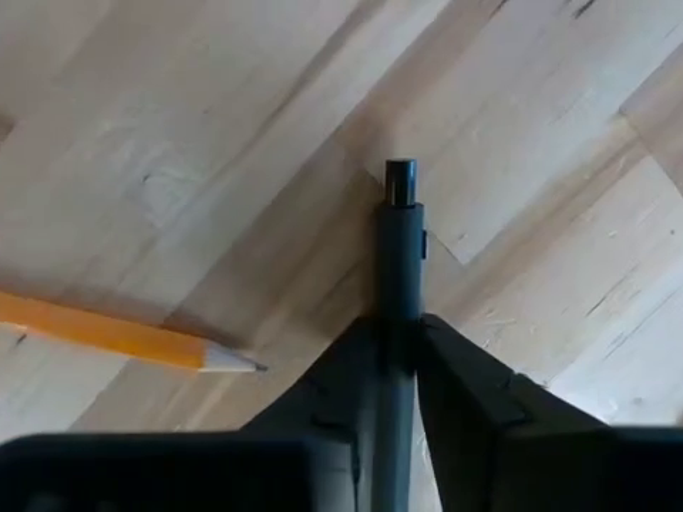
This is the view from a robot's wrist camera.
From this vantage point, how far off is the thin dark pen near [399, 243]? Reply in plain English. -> It's roughly 0.097 m from the lens.
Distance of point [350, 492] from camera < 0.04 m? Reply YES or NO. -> NO.
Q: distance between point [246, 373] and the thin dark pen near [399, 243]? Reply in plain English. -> About 0.045 m.
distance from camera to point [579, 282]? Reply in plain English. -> That's 0.113 m.
